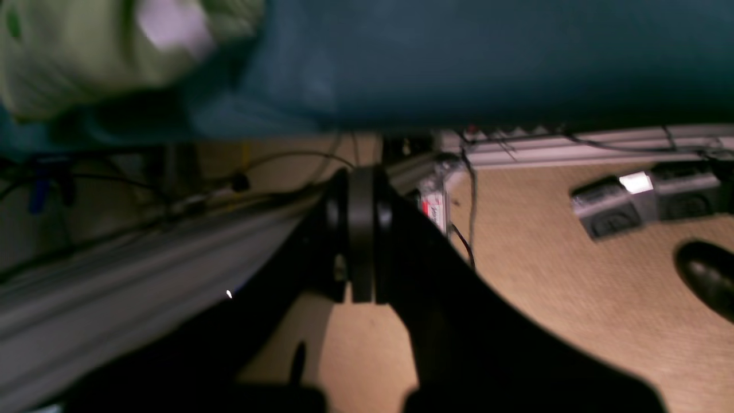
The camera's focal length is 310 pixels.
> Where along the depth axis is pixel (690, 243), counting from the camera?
Estimated at 62.0cm.
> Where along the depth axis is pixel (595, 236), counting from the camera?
Estimated at 67.5cm.
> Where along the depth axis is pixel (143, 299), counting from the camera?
Estimated at 23.6cm.
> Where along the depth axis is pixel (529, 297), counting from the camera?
Estimated at 80.3cm.
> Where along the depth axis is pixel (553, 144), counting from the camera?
Estimated at 66.5cm.
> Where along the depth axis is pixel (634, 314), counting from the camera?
Estimated at 70.4cm.
